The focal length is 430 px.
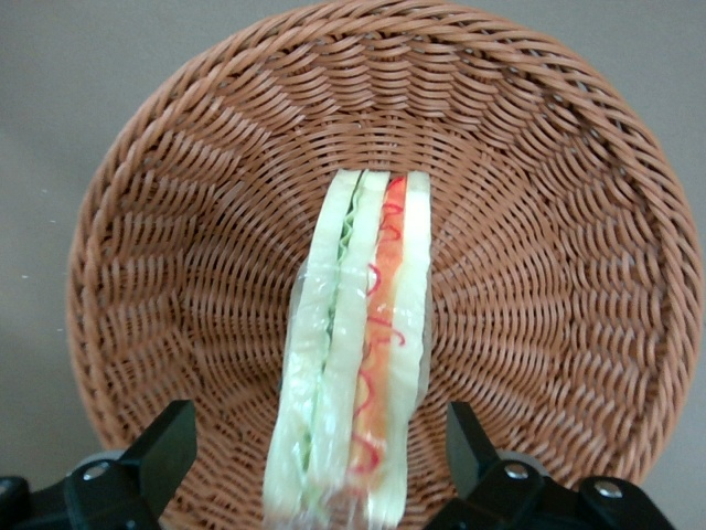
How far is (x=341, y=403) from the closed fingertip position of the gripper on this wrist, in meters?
0.02

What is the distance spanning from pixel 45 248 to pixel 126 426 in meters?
0.11

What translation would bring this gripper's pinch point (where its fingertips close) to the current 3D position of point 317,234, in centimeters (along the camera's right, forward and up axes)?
(-0.4, 1.6, 6.8)

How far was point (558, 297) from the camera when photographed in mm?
236

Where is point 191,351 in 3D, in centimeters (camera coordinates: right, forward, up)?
(-9.3, 24.1, -4.6)

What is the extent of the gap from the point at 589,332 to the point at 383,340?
14.0 centimetres

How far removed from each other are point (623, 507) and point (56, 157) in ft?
0.94

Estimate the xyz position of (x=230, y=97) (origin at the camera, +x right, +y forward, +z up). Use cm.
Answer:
(-5.5, 18.7, 7.6)

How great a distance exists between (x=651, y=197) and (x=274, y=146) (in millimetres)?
179

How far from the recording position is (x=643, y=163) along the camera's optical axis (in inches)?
7.47

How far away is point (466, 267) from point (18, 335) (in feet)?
0.87

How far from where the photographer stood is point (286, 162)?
221mm

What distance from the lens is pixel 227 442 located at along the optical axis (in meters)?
0.25

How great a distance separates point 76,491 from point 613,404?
230 millimetres

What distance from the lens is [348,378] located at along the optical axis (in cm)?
14.6

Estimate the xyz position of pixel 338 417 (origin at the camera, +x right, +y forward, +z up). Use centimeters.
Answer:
(-0.6, 14.0, -4.8)

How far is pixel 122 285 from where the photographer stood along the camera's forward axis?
0.21 meters

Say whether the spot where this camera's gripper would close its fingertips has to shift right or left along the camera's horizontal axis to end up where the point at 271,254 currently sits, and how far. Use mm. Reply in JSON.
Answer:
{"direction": "left", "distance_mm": 33}

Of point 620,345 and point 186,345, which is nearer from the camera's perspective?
point 620,345

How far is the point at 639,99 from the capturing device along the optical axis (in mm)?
226

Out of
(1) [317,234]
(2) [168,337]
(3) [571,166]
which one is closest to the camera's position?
(1) [317,234]

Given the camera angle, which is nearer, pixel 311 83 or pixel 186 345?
pixel 311 83

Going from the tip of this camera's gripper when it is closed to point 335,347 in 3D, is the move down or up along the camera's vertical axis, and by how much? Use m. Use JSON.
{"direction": "up", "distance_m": 0.025}

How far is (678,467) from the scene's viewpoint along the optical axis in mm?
268

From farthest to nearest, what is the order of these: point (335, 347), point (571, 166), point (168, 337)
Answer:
point (168, 337) → point (571, 166) → point (335, 347)

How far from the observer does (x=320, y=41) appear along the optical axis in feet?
0.60

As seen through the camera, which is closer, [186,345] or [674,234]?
[674,234]
